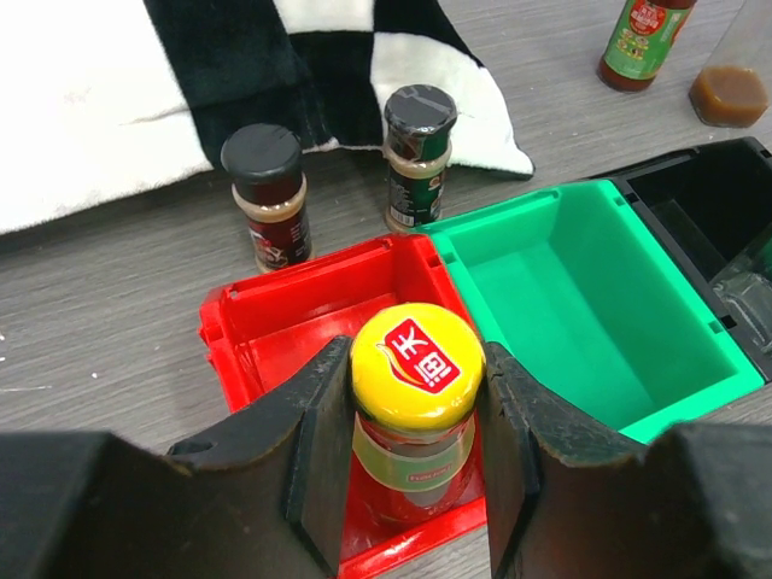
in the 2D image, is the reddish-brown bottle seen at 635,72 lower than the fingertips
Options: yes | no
no

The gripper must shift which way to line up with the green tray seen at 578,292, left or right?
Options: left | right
right

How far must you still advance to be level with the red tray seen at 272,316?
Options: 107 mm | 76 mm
107 mm

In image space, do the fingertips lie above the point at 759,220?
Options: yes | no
no

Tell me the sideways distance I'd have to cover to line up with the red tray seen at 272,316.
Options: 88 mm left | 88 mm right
88 mm left

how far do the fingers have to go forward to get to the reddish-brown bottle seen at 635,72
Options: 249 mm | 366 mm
366 mm

